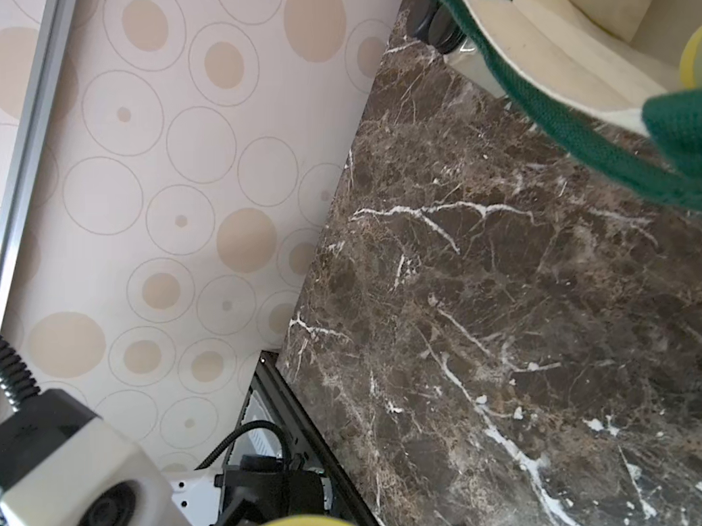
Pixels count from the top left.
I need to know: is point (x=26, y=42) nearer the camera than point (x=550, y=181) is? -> nope
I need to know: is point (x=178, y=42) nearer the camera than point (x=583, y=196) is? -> nope
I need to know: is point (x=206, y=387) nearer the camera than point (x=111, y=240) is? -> nope
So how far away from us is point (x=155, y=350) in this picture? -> 28.7 inches
